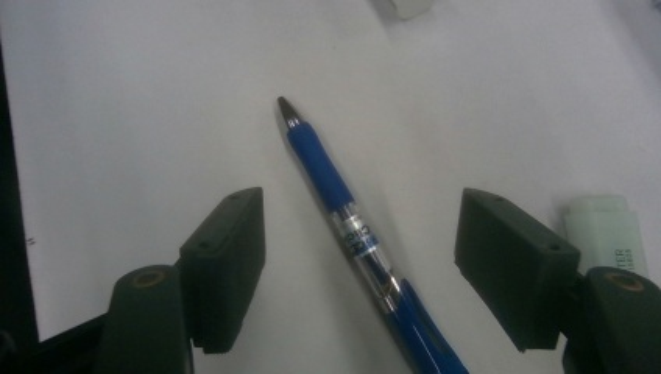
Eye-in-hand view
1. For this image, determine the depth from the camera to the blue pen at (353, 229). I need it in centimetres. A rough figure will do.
13 cm
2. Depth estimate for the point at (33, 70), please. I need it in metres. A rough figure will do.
0.15 m
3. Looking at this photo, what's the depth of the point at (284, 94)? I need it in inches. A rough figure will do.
6 in
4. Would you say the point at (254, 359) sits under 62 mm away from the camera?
No
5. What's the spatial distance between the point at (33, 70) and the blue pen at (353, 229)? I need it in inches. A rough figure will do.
6 in
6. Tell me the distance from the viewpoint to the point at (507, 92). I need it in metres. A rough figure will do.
0.16 m
